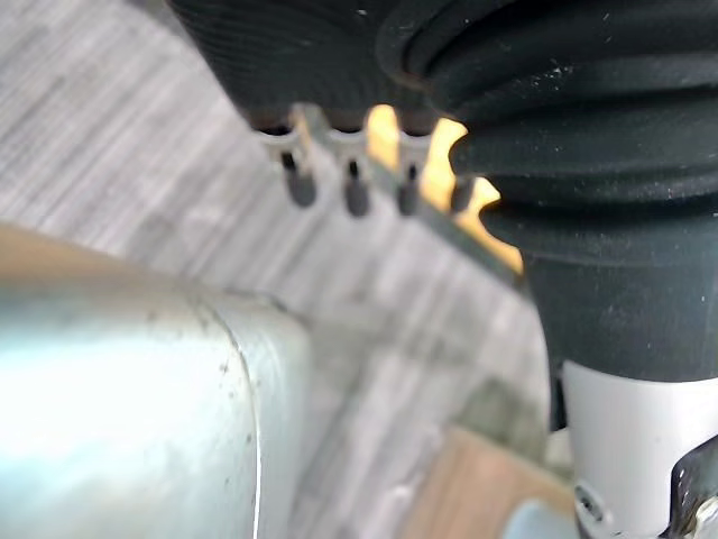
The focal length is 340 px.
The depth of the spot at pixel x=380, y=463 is 52.5 cm.
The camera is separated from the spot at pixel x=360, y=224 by 54.0 cm.
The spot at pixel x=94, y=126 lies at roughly 42.7 cm from the camera.
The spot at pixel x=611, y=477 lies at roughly 9.2 cm from the camera.
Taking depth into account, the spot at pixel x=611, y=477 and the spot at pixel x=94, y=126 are 58.7 cm apart.
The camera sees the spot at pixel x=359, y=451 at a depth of 51.4 cm.
